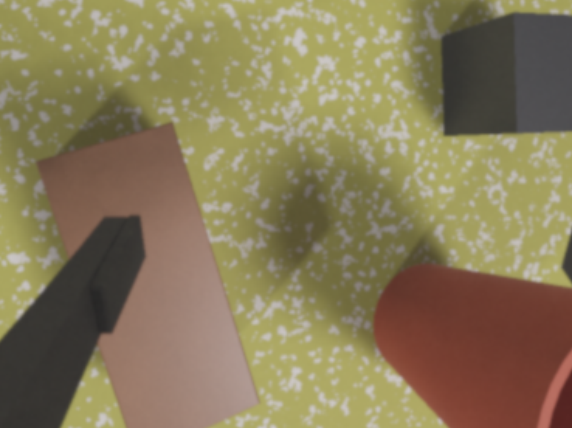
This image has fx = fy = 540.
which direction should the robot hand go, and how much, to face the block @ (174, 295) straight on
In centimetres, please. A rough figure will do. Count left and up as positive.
4, -4

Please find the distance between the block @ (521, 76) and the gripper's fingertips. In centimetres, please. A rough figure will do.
11

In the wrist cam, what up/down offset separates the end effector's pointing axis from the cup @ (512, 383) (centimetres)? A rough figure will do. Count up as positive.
-5

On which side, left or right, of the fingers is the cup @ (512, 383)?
right

